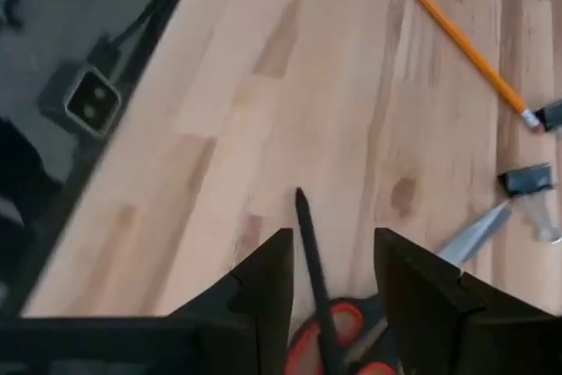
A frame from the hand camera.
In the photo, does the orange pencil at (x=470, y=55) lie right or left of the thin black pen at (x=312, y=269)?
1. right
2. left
1.
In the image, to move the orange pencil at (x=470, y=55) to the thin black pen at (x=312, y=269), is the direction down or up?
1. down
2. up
1.
